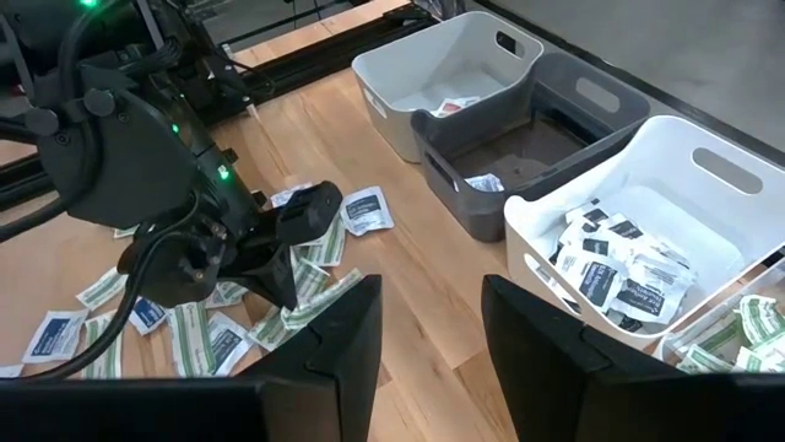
fingertip move to the green-and-white packet near column 187, row 317: 21.1 centimeters to the left, 16.0 centimeters down and 21.8 centimeters forward
the white bin near column 696, row 190 left/right of gripper: right
distance from fingertips to the thin white packet near column 366, row 216: 31.3 centimeters
